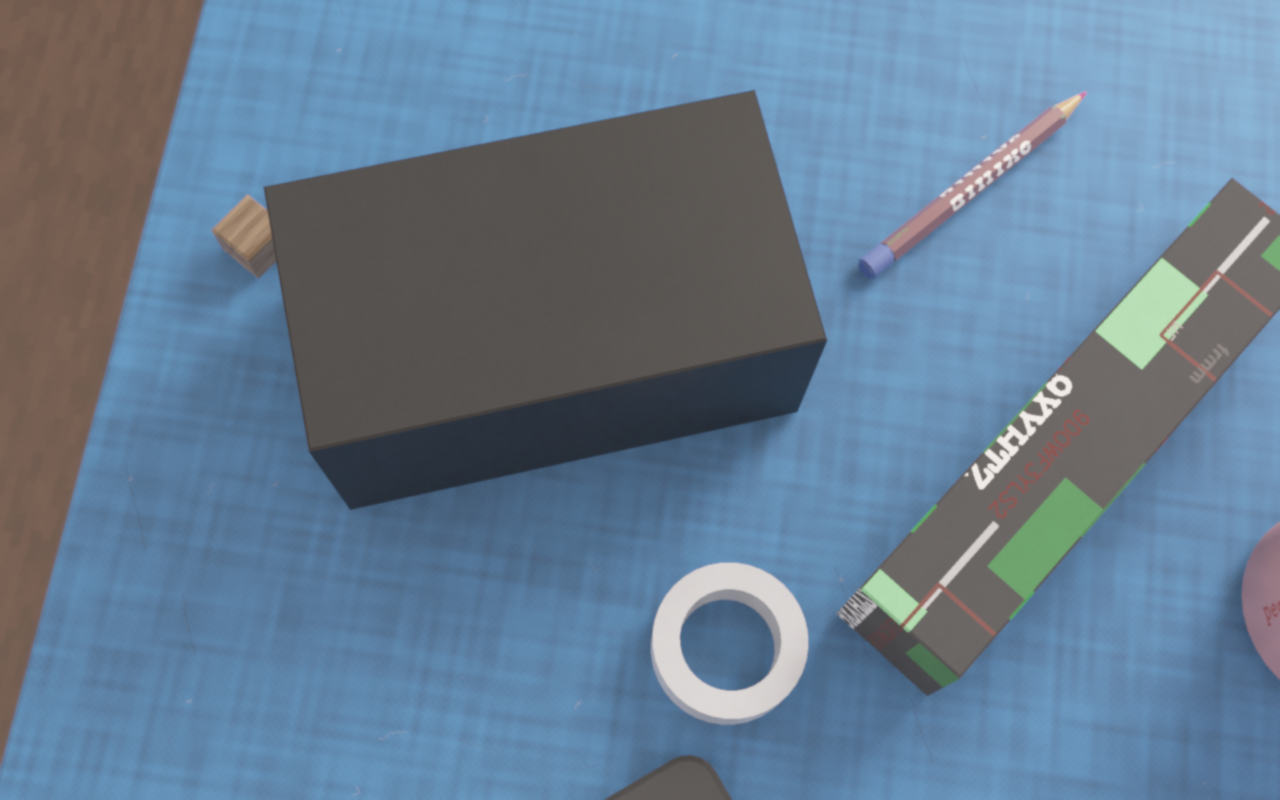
Calculate the distance from the box at column 543, row 298 to the pencil at column 966, row 188. In mm, please. Answer: Around 174 millimeters, point to point.
Jaw opening for the box at column 543, row 298? In mm, please. Answer: Something like 108 millimeters.
Estimate how far from the lens the pencil at column 966, row 188 is. In mm, please. Answer: Estimated at 522 millimeters.
Measure the box at column 543, row 298 for me, longest side. In mm, please. Answer: I'd put the box at column 543, row 298 at 154 millimeters.
